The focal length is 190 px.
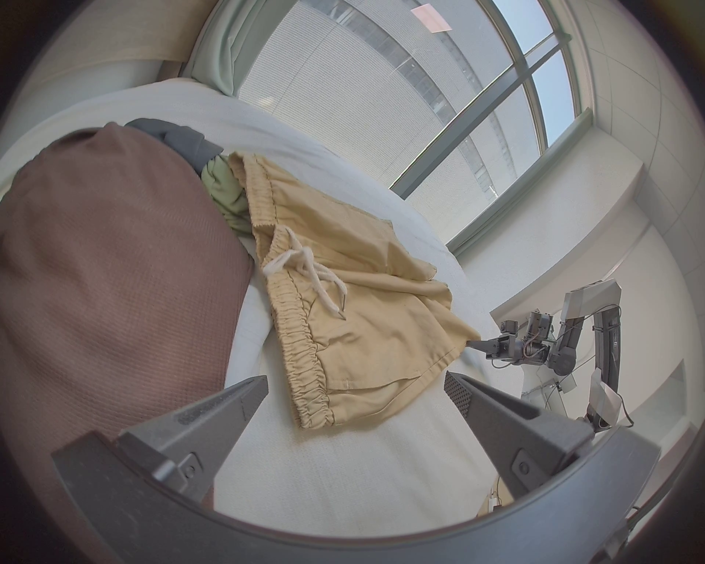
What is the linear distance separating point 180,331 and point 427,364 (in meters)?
0.282

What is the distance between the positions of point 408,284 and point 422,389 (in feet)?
0.607

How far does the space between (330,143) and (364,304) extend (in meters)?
1.205

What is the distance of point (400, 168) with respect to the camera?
1.320m

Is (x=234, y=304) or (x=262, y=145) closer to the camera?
(x=234, y=304)

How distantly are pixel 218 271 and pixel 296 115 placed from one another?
119.6 cm

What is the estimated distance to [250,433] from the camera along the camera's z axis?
0.319 feet

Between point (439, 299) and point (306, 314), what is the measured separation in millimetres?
371

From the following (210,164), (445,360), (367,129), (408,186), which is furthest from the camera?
(408,186)

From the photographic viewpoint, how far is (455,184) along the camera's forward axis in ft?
4.761

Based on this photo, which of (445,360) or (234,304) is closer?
(234,304)

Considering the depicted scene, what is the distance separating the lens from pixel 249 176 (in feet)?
0.584

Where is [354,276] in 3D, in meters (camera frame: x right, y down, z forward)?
(0.002, -0.008, 0.252)

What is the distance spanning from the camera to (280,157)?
39.2 centimetres

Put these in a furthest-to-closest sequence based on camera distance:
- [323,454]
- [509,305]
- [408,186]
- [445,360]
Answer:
[509,305], [408,186], [445,360], [323,454]

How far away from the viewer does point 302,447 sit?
111 mm

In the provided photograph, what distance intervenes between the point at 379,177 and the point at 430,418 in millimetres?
1501

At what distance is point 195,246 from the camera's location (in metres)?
0.121

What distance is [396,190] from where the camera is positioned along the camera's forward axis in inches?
55.61

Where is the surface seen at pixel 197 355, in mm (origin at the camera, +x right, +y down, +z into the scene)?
(-92, 43, 89)

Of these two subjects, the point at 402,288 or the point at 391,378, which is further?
the point at 402,288

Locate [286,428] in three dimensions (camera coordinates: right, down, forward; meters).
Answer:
(-0.049, 0.107, 0.114)

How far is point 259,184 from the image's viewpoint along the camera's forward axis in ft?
0.605
